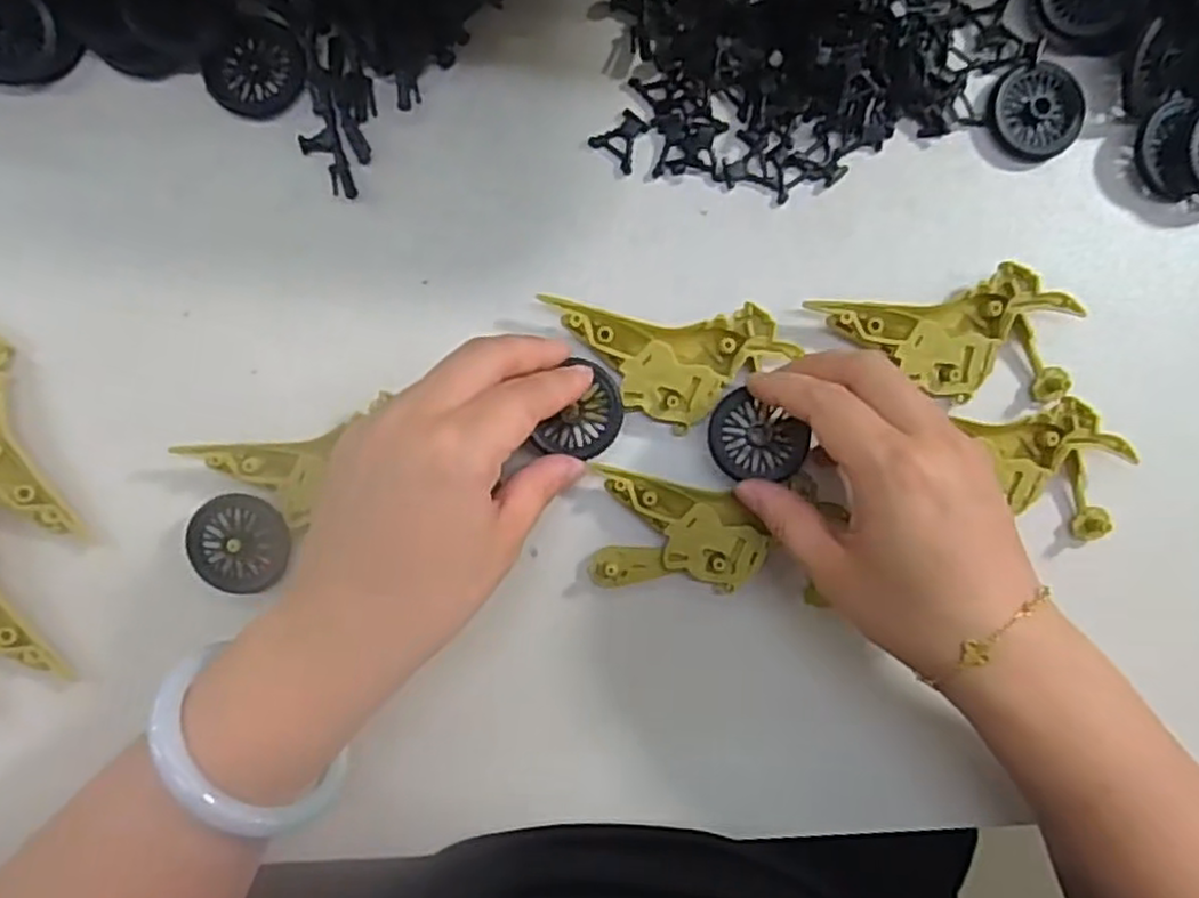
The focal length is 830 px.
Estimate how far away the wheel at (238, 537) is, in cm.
31.7
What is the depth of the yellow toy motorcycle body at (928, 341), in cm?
32.9
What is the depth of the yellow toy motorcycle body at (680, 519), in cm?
32.5
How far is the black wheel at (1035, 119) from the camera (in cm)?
33.3
